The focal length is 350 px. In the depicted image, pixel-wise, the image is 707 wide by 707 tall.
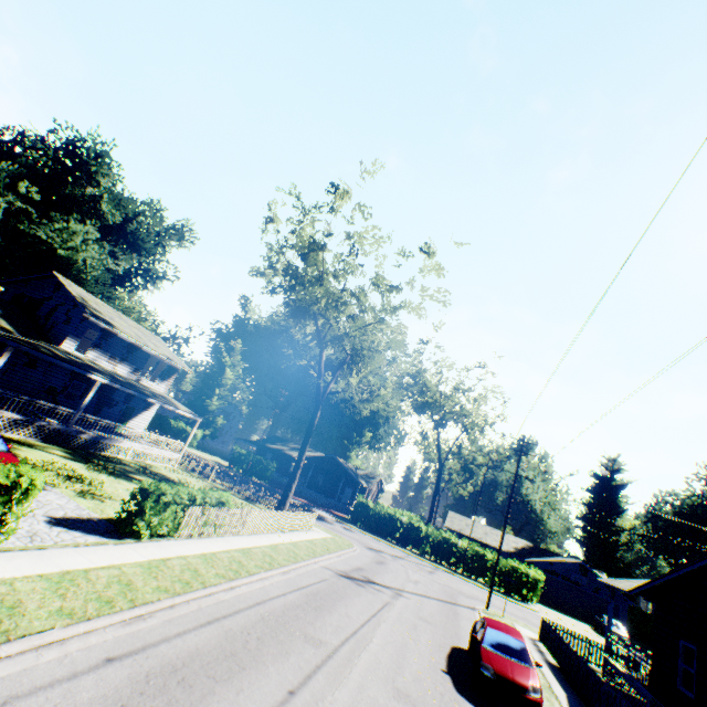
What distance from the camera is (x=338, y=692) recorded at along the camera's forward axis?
319 inches

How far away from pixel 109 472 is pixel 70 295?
49.1 ft

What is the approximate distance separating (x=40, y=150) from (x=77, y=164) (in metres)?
4.48

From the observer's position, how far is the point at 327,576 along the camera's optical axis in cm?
1675

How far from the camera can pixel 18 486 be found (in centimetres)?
827

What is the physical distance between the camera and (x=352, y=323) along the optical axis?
2583 cm

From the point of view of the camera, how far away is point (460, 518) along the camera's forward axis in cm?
5438

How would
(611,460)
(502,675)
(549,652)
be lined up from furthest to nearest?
(611,460) > (549,652) > (502,675)

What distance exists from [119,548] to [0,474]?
4.20 m

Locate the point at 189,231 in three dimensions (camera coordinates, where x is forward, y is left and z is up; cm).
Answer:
(4828, 2241, 1667)

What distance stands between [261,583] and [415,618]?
25.5 ft

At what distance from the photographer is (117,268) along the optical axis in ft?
128

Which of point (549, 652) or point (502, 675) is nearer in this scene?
point (502, 675)

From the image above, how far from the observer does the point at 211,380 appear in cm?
5947

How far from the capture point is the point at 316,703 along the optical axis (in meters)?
7.43

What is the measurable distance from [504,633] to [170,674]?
11279 millimetres

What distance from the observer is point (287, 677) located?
25.9ft

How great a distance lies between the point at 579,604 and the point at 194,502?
47.7 m

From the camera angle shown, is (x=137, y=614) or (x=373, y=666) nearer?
(x=137, y=614)

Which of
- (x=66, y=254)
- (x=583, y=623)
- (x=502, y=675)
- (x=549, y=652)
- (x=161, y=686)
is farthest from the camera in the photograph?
(x=583, y=623)

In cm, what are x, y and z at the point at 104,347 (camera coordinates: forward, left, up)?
(2686, 1893, 46)

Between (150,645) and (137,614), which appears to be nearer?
(150,645)

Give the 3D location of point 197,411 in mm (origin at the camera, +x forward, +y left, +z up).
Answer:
(56375, 24928, -9249)
